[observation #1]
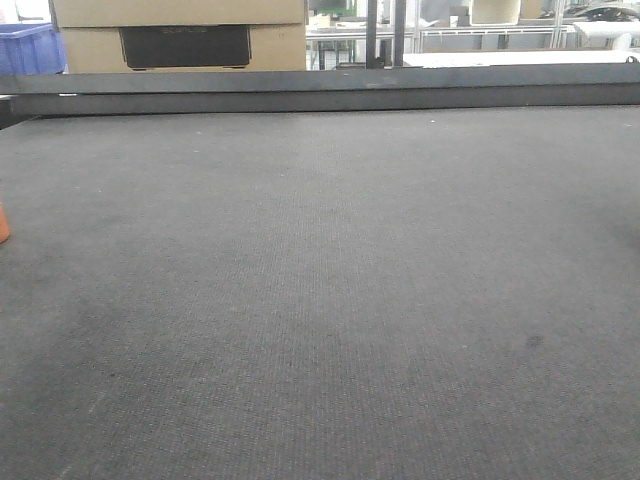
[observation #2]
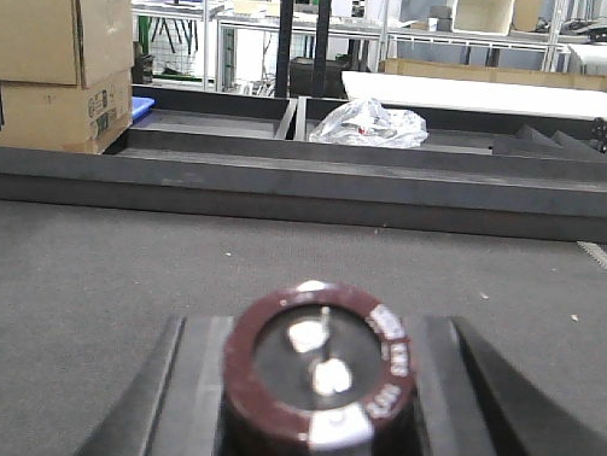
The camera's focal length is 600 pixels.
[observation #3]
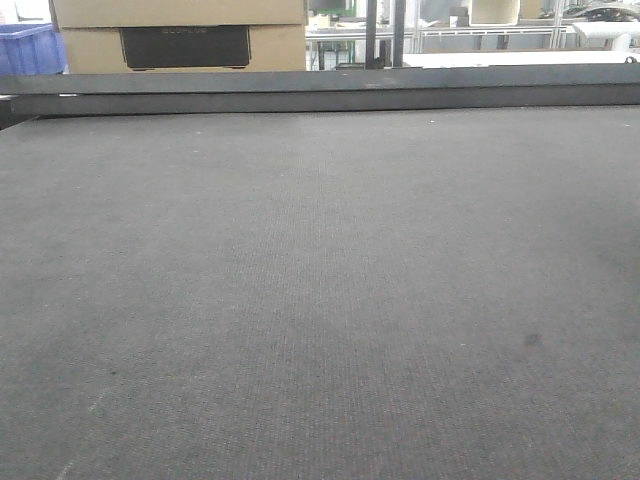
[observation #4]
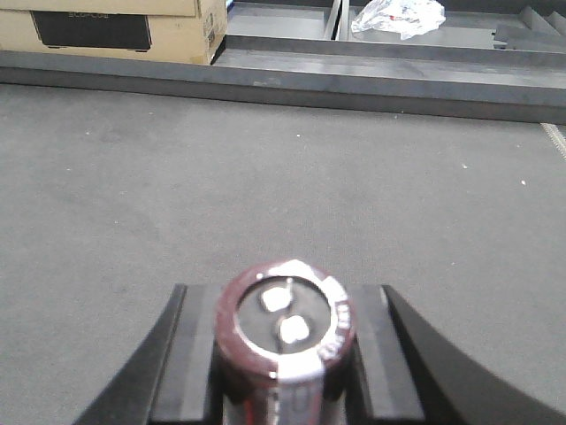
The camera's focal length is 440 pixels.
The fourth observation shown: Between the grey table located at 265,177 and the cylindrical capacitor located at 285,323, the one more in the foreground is the cylindrical capacitor.
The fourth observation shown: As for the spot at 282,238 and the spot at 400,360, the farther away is the spot at 282,238.
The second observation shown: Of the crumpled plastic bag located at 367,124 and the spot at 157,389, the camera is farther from the crumpled plastic bag located at 367,124.
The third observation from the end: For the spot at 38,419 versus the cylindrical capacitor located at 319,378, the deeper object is the spot at 38,419.
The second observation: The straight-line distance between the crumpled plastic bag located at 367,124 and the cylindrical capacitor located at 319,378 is 1.463 meters.
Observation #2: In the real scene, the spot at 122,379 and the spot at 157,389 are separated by 0.446 meters, point to point.
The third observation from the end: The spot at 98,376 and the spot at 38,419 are 0.059 meters apart.
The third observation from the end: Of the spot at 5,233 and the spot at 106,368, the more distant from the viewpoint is the spot at 5,233.
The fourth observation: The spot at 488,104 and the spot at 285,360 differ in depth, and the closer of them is the spot at 285,360.
